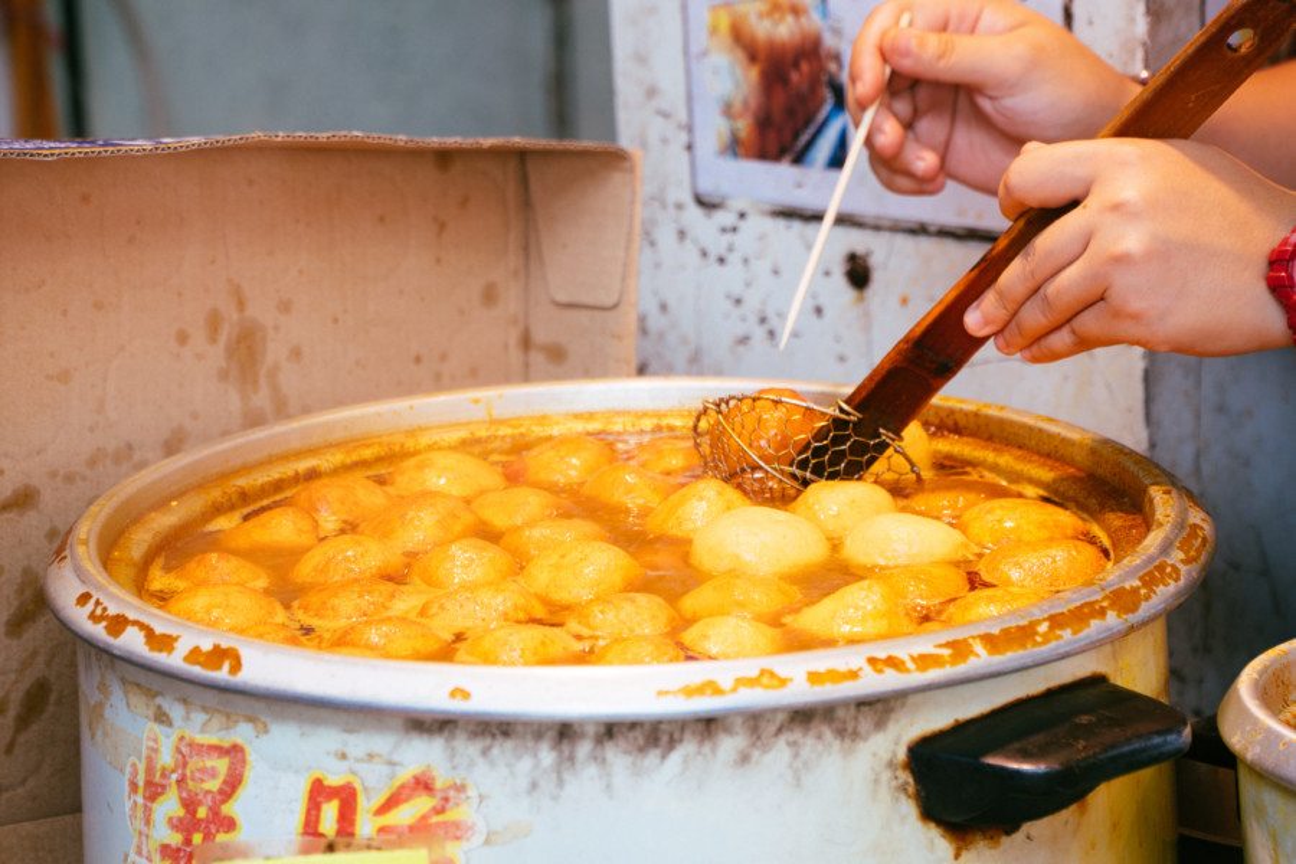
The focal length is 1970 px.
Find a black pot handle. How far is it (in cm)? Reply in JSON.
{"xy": [1041, 752], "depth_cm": 59.5}
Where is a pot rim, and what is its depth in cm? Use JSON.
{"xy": [606, 689], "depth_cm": 58.4}
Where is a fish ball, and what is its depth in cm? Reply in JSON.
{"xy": [758, 543], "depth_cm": 76.1}
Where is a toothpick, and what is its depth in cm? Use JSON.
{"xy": [837, 202], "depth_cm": 85.1}
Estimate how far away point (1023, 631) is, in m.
0.61
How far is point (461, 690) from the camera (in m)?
0.58
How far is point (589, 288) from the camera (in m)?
1.08
